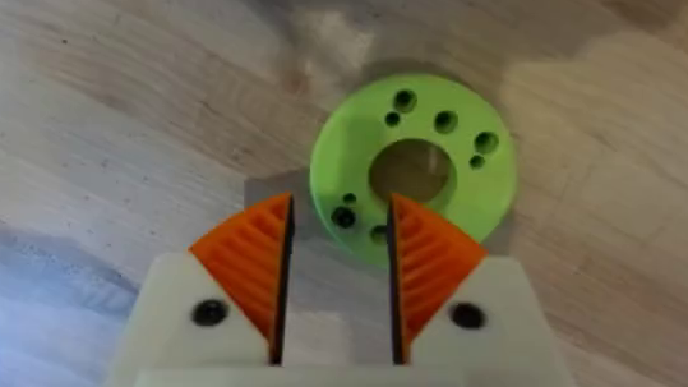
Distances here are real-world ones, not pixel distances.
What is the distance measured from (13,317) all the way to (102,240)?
0.258 feet

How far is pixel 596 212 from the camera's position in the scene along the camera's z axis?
0.225m

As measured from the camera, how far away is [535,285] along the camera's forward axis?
9.40 inches

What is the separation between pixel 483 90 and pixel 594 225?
8.7 cm

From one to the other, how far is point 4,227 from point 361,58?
0.674 ft

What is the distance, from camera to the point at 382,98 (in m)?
0.191

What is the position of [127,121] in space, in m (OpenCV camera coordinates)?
(-0.103, -0.034, 0.219)

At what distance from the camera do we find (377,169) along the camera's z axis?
220mm

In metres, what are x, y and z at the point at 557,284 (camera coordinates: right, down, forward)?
(0.107, 0.046, 0.238)

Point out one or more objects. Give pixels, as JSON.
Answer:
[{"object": "bright green ring disc", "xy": [414, 166]}]

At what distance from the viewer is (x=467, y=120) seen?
0.192 m

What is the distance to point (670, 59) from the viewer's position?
201mm

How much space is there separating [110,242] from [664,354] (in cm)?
29.6

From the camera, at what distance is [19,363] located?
0.270 metres

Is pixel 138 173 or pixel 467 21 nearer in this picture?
pixel 467 21

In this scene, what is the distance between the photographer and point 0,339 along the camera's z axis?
0.265 meters
